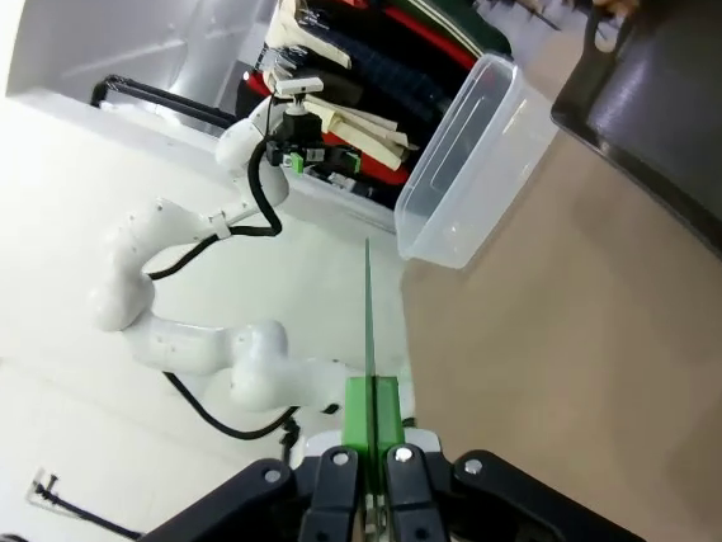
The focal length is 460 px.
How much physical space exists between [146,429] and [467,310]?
9.067ft

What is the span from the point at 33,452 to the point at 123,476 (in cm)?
61.0

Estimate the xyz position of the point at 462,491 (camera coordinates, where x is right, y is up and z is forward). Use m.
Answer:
(0.023, -0.051, 0.095)

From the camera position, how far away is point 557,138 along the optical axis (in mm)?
585

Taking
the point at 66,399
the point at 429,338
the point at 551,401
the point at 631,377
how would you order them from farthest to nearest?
the point at 66,399 → the point at 429,338 → the point at 551,401 → the point at 631,377

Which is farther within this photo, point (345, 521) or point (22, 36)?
point (22, 36)

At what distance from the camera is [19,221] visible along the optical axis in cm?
189.7

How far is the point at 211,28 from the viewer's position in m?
4.143

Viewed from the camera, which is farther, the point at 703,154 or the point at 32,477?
the point at 32,477

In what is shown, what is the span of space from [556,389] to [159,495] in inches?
108.85

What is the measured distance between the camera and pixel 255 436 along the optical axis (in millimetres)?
971

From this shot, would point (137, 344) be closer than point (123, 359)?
Yes

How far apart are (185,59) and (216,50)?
0.964m

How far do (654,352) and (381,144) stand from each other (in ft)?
5.476

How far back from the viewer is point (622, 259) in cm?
39.5

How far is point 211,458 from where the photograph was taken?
274.5 cm

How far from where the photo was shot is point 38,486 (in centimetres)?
59.8

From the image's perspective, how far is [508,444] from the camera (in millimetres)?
447

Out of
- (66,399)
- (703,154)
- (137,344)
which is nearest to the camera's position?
(703,154)

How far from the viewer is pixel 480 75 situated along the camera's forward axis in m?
0.699

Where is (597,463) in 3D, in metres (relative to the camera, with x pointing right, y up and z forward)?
(0.197, -0.161, 0.326)

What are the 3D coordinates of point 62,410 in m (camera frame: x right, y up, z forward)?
(-1.961, -0.908, 2.471)

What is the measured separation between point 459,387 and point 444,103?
1.385 meters
